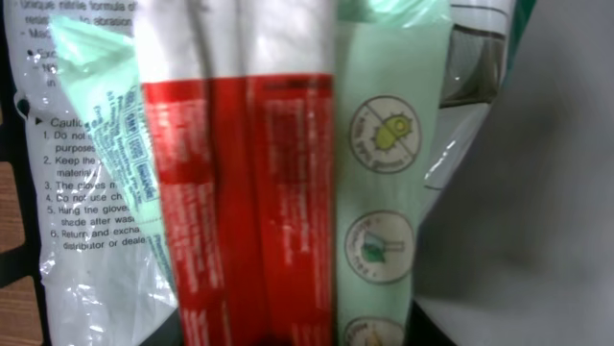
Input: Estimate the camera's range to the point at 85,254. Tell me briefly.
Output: Roughly 8.9cm from the viewpoint.
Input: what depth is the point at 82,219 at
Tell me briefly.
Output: 8.7cm or so.
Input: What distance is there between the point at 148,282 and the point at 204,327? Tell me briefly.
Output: Straight line: 4.6cm.
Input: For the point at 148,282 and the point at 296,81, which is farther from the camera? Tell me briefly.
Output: The point at 148,282 is further.
